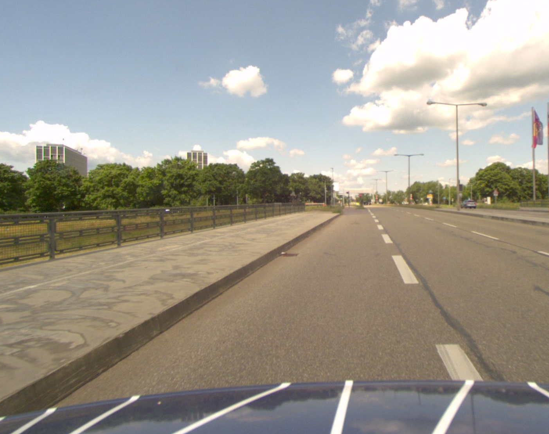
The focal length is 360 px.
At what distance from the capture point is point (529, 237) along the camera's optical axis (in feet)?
38.0

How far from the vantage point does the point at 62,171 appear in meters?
86.6

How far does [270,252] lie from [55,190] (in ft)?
280

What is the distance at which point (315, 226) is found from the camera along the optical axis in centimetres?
1914

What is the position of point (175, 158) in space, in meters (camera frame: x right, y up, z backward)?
(-19.77, 12.60, -81.69)

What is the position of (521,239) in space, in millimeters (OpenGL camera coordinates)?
(8831, -846, -11214)

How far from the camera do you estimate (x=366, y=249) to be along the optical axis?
11.5m

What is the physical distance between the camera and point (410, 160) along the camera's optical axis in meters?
64.0

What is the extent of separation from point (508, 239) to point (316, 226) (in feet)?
32.9

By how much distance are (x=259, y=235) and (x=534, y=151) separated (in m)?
69.5

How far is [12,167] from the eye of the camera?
90.7 m

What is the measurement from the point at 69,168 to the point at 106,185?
12.0 metres

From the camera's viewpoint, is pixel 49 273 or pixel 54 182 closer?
pixel 49 273

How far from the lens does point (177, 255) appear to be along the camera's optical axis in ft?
34.2

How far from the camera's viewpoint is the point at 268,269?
9.17 meters

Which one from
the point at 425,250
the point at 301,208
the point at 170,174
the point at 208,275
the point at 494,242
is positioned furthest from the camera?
the point at 170,174

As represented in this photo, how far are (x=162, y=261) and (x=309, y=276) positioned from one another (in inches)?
149

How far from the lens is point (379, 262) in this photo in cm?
895

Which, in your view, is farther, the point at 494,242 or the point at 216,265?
the point at 494,242

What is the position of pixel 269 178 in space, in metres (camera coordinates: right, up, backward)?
(-0.23, 7.49, -70.71)

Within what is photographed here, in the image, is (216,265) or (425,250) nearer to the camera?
(216,265)

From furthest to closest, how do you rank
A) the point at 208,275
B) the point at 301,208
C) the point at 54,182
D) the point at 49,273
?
the point at 54,182 > the point at 301,208 > the point at 49,273 > the point at 208,275

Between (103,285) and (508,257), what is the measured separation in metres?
9.12
